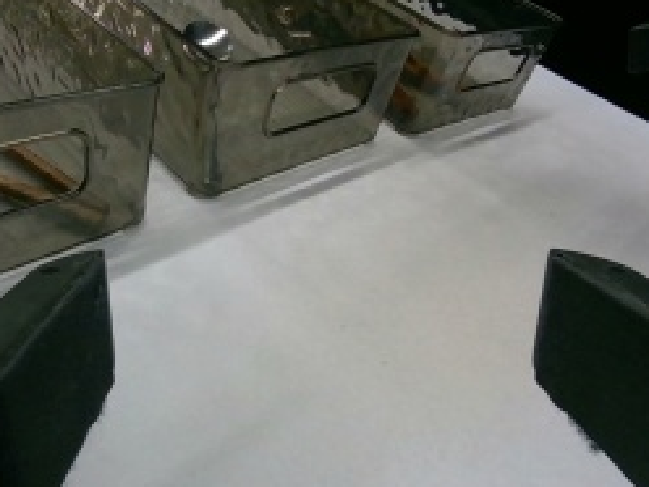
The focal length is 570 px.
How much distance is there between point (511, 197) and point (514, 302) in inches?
4.12

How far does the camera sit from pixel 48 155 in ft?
0.913

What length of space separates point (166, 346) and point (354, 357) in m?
0.078

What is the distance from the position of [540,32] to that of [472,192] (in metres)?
0.152

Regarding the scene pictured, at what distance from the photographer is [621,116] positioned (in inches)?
21.76

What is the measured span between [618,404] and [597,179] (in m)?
0.396

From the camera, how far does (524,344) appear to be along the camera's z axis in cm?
27.8

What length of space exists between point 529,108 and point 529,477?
0.367 metres

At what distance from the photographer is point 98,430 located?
18.4 cm

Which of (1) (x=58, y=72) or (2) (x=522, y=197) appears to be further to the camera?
(2) (x=522, y=197)

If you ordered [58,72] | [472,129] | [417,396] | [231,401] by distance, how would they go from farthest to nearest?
[472,129] → [58,72] → [417,396] → [231,401]

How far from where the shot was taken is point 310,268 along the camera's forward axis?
27.5 centimetres

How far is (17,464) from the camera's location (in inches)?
2.54

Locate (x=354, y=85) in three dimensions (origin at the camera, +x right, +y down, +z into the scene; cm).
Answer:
(1.8, -9.6, 34.8)

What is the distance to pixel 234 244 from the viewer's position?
272 mm

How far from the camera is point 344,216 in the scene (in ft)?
1.031

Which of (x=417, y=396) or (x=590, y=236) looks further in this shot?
(x=590, y=236)

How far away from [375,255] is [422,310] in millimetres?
39

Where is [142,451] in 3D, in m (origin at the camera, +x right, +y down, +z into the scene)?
(-0.060, 0.069, 0.184)

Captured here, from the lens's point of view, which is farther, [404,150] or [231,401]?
[404,150]

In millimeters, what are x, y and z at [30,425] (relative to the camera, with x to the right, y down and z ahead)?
(-37, 23, 68)

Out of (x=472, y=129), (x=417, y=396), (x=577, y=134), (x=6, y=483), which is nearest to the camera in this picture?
(x=6, y=483)

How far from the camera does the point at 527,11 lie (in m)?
0.466
